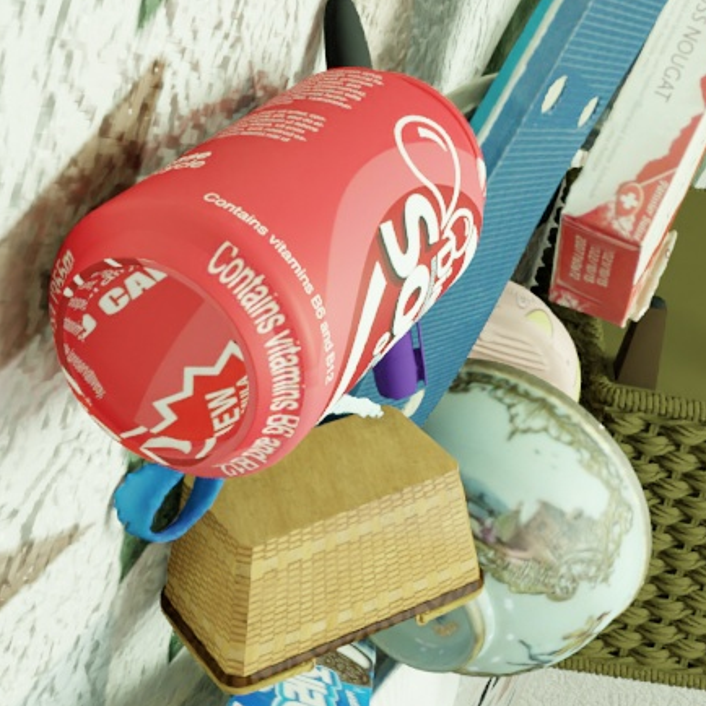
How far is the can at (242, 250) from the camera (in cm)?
40.9
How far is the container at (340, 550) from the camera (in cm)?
54.5
